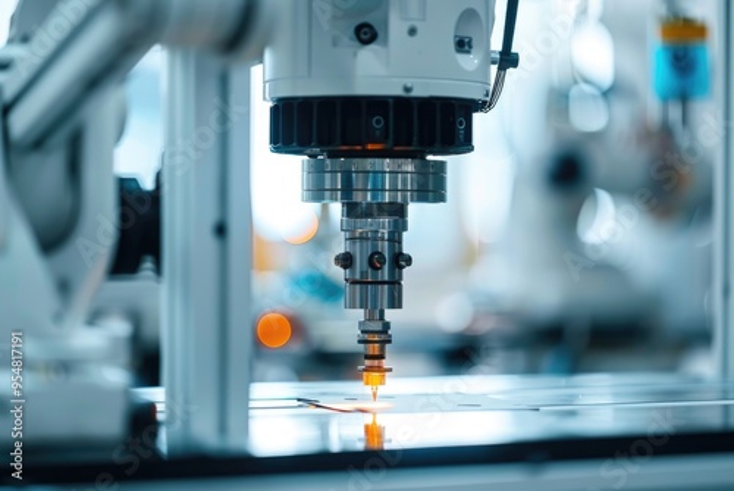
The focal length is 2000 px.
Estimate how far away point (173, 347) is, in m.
1.428
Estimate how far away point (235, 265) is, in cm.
140.7
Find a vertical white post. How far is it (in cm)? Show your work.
Position in the image: (207, 256)
Edge pixels: (207, 56), (207, 450)
Size in the image = 450 − 56 = 394 px
Physical size ≈ 27.7 cm
Distance = focal length × physical size / size in the image = 2000 × 27.7 / 394 = 140.6 cm
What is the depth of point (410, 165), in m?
1.268
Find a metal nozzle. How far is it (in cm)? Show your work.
Position in the image: (375, 349)
Edge pixels: (375, 310), (375, 399)
Size in the image = 399 − 310 = 89 px
Physical size ≈ 5.7 cm
Distance = focal length × physical size / size in the image = 2000 × 5.7 / 89 = 128.1 cm
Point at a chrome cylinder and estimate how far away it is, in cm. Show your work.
Position in the image: (373, 218)
Edge pixels: (373, 309), (375, 159)
Size in the image = √((375 − 373)² + (309 − 159)²) = 150 px
Physical size ≈ 9.6 cm
Distance = focal length × physical size / size in the image = 2000 × 9.6 / 150 = 128.0 cm
